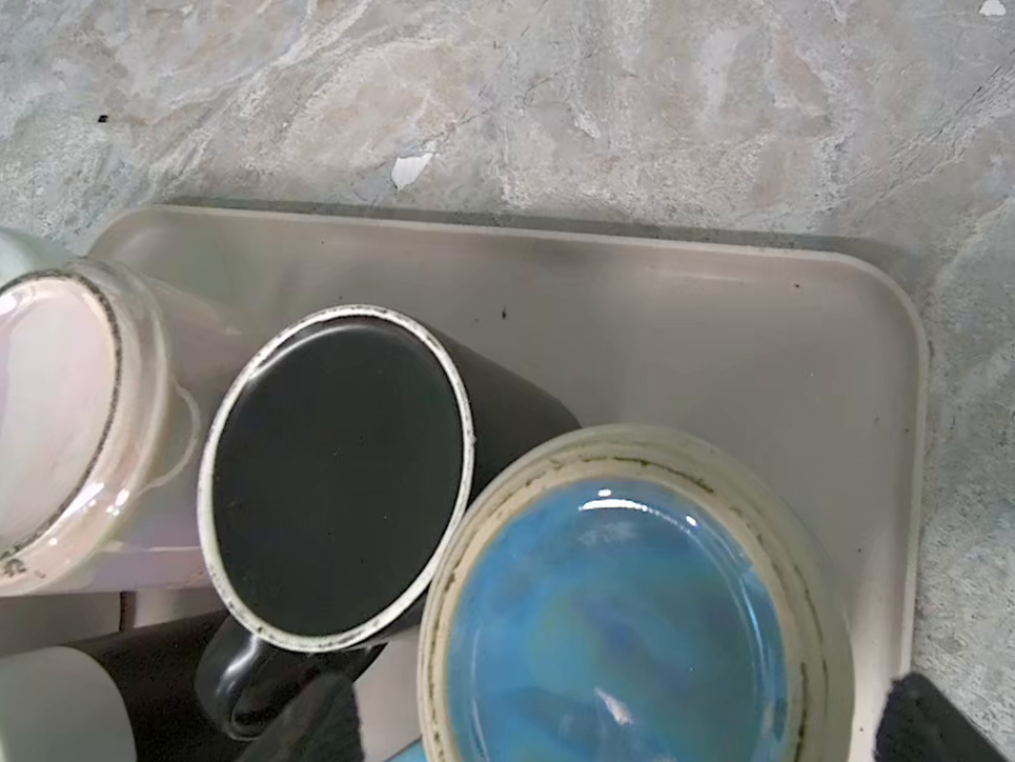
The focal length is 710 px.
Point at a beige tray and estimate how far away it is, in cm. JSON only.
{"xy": [765, 352], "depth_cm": 25.5}
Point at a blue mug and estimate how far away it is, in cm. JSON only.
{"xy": [624, 759], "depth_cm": 12.7}
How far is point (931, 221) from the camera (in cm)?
25.7
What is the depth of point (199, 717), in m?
0.221
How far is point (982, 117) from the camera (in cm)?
26.3
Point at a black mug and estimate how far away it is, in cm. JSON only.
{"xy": [371, 421], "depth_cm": 18.4}
